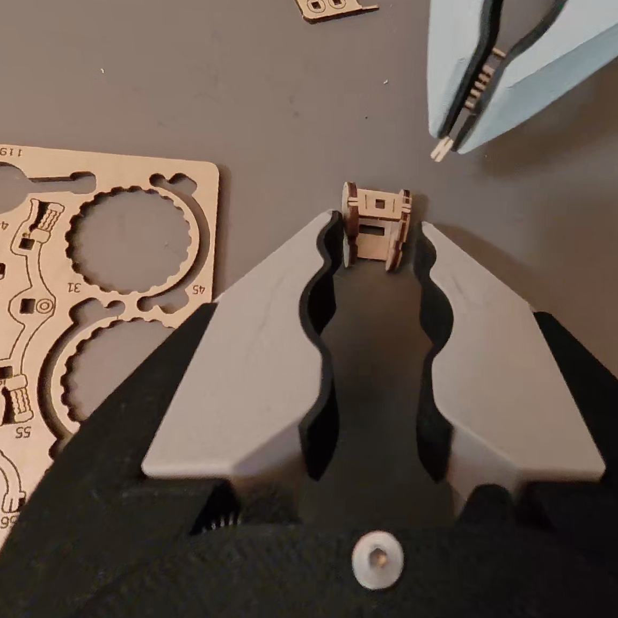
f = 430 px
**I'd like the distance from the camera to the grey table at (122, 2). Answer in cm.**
It's roughly 15.6 centimeters from the lens.

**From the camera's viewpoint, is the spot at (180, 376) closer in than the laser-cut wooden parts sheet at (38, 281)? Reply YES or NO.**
YES.

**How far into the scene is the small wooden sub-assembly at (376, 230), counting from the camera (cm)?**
I'd estimate 15.0 centimeters.

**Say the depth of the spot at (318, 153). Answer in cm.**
15.5 centimeters.

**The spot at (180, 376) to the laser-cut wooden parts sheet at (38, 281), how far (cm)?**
Around 7.8 centimeters.

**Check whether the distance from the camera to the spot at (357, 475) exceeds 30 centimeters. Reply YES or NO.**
NO.

